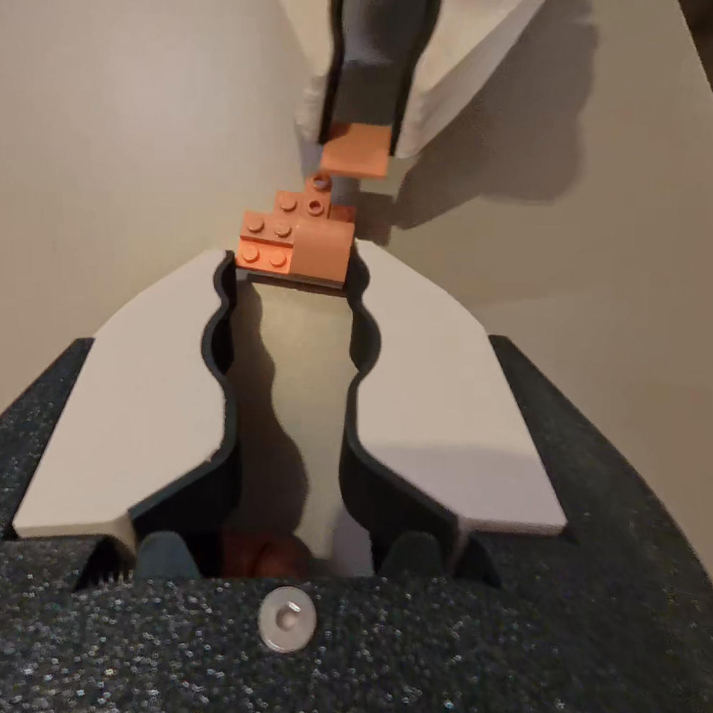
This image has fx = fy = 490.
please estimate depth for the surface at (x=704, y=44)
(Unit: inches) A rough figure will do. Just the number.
8
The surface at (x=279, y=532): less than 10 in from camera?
Yes
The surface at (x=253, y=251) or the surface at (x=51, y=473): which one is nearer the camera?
surface at (x=51, y=473)
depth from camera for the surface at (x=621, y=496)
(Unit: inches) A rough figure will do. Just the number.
3
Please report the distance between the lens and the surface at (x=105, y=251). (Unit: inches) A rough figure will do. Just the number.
6
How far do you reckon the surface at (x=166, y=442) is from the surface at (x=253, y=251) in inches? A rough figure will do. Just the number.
3
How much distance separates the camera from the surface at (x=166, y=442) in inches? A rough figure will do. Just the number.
3
